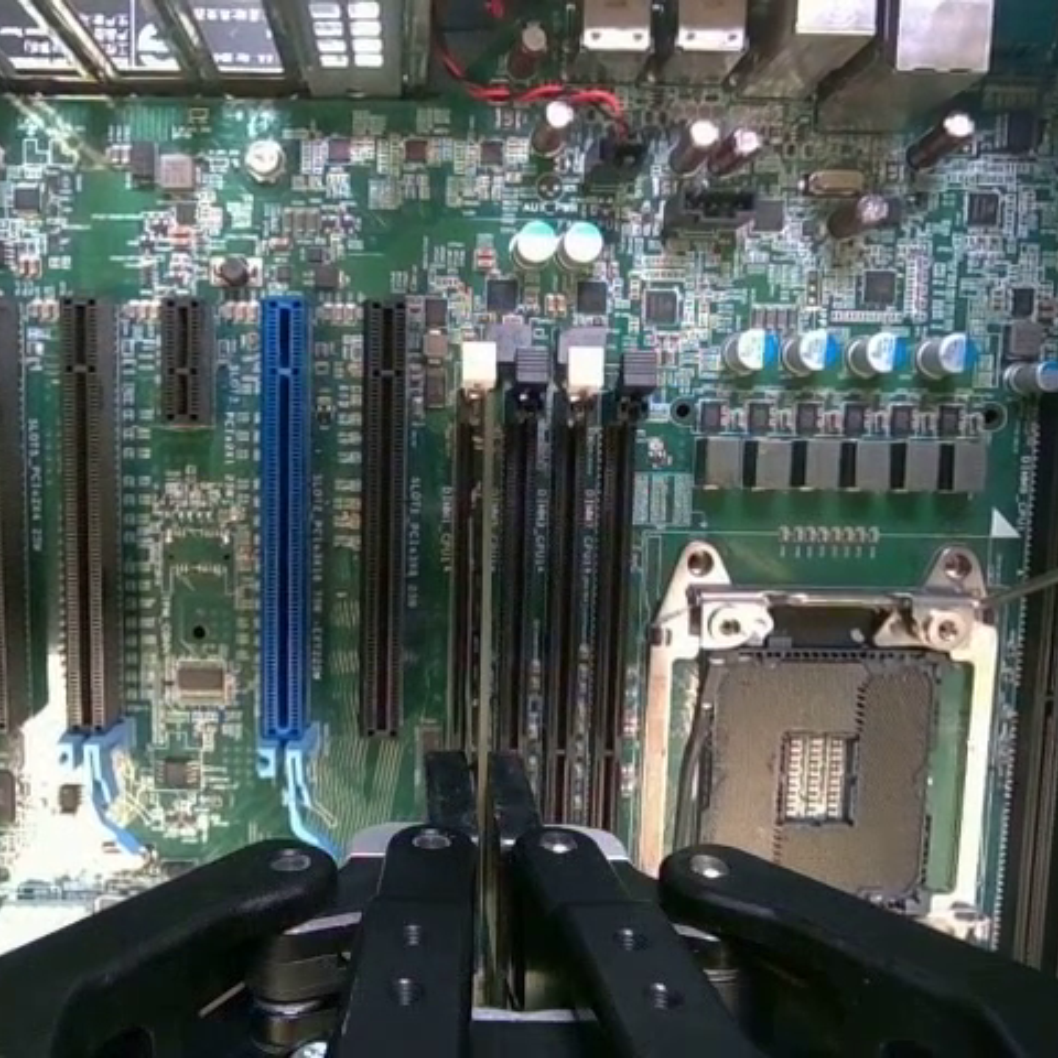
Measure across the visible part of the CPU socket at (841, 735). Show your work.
Physical size ≈ 7.7 cm
Endpoints: (641, 729), (989, 741)
Apparent size = √((989 - 641)² + (741 - 729)²) = 348 px
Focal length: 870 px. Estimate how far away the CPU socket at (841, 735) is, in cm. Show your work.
Distance from the camera = focal length × physical size / apparent size = 870 × 7.7 / 348 = 19.2 cm
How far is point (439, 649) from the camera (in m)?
0.185
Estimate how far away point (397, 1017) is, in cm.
7.2
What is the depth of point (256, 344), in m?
0.179
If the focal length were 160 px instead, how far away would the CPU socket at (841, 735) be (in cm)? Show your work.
Distance from the camera = focal length × physical size / apparent size = 160 × 7.7 / 348 = 3.5 cm
